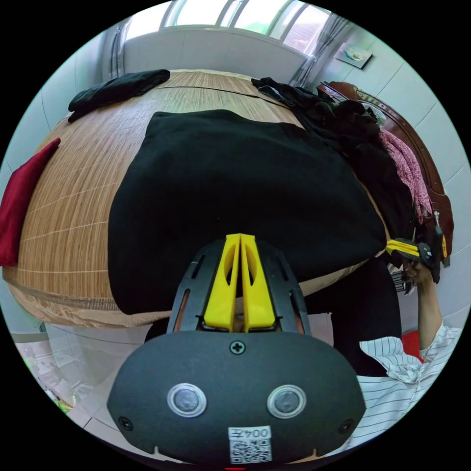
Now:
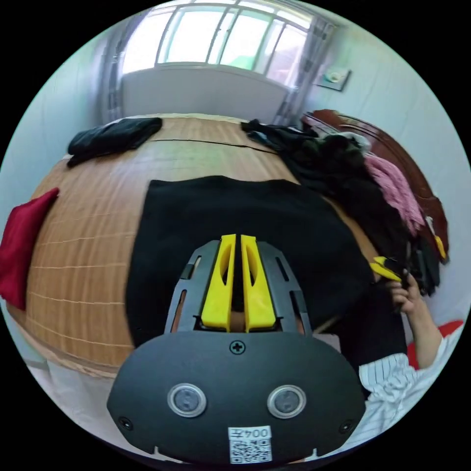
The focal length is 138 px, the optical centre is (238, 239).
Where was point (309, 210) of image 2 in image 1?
[320, 157]
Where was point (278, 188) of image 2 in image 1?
[289, 131]
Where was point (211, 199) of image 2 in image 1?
[218, 126]
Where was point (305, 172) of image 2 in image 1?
[318, 129]
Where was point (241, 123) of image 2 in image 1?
[253, 80]
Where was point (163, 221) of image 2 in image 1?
[165, 139]
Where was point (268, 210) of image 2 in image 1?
[278, 144]
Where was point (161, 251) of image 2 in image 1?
[159, 162]
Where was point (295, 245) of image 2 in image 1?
[305, 179]
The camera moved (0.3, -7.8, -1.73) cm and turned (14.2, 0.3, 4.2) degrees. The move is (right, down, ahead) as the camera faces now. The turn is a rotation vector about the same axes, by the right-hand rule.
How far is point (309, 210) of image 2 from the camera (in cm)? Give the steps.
Same point in image 1: (320, 157)
Lens distortion: too large to triangulate
Depth by eye ≈ 37.5 cm
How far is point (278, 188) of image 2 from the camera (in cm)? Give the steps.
Same point in image 1: (289, 131)
Lens distortion: too large to triangulate
Depth by eye ≈ 39.0 cm
